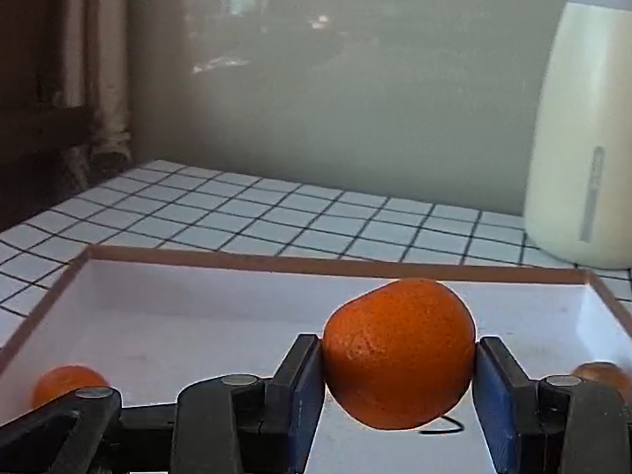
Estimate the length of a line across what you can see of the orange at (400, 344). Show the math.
Actual size ≈ 3.4 cm
Opposite edges: (400, 279), (400, 430)
Size in pixels = 430 - 279 = 151 px
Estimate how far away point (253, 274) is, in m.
0.403
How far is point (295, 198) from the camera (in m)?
0.660
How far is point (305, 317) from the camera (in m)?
0.412
